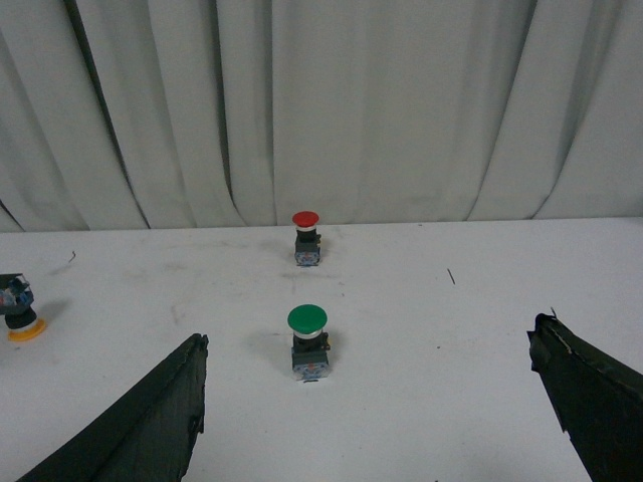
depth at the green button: 38.2 centimeters.
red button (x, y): x=306, y=236
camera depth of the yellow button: 44.9 centimeters.
